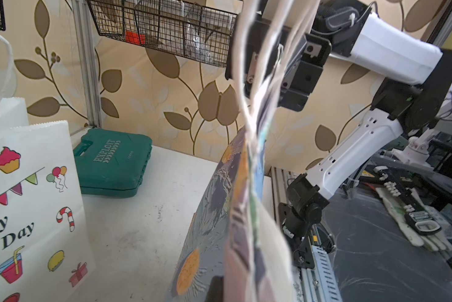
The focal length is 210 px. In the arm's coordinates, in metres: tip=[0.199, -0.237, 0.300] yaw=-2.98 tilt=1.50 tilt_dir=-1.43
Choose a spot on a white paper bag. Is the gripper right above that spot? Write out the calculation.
White paper bag: pixel (13, 260)
Spot straight below the gripper: below the image
Error right in the image: about -0.213 m
Error up in the image: about 0.094 m
Image right, in the arm's axes = (cos(yaw), sin(yaw)) = (cos(-2.98), sin(-2.98)) = (-0.987, -0.161)
Image up, in the arm's axes = (-sin(yaw), cos(yaw)) = (0.161, -0.987)
Move = error right * image right + error up * image up = -0.213 * (-0.987, -0.161) + 0.094 * (0.161, -0.987) = (0.225, -0.058) m
Goal = tip + move = (0.199, -0.237) + (0.225, -0.058) = (0.424, -0.295) m
Distance to move = sqrt(0.225^2 + (-0.058)^2) = 0.232 m
Lined up (within 0.02 m)? 0.232 >= 0.02, so no
